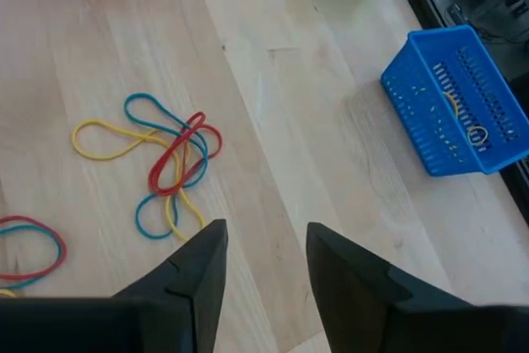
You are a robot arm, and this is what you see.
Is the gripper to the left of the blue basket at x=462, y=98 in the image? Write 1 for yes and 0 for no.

1

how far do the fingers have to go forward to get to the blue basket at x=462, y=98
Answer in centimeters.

28.3 cm

